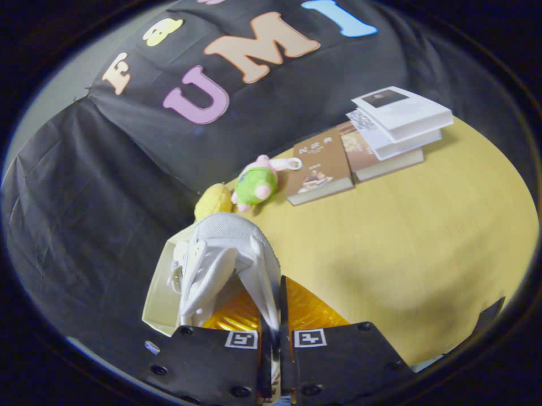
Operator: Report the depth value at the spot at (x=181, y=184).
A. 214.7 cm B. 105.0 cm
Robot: B
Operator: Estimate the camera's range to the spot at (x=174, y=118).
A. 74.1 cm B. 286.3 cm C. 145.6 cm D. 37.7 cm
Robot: A
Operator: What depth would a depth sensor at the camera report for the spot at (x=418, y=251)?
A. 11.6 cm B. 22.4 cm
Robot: B
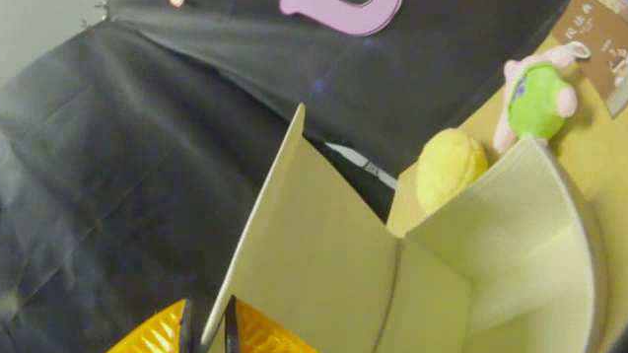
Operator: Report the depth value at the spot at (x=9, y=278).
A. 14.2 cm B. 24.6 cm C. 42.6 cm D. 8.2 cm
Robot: C
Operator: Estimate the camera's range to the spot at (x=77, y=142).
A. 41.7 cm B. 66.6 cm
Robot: B
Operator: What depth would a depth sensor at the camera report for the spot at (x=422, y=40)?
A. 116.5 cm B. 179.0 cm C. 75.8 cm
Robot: C
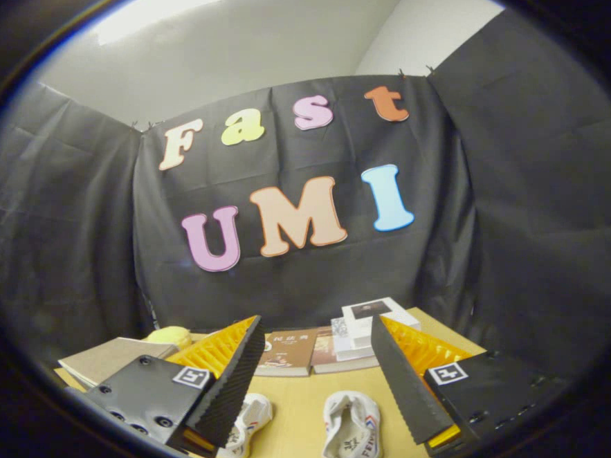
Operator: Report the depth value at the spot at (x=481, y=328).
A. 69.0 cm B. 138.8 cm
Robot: A
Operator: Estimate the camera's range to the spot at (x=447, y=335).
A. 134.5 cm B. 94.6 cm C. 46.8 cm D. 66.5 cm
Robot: C
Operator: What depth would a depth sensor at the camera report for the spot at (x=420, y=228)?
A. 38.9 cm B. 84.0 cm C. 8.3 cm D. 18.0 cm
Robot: B
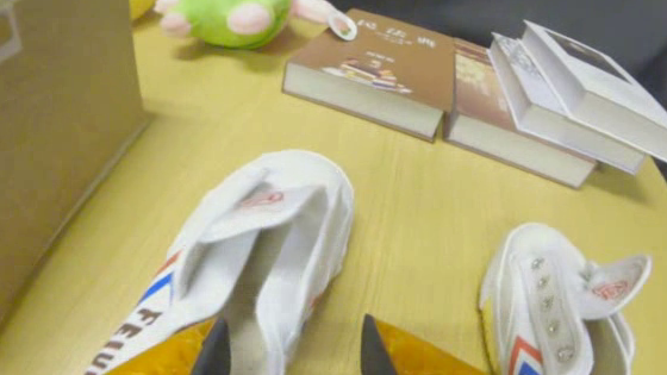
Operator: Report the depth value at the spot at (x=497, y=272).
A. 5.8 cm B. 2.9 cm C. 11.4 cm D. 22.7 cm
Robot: D
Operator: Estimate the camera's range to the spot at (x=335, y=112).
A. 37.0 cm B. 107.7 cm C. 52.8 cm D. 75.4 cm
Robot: A
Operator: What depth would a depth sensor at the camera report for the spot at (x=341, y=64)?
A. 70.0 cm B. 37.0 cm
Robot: B
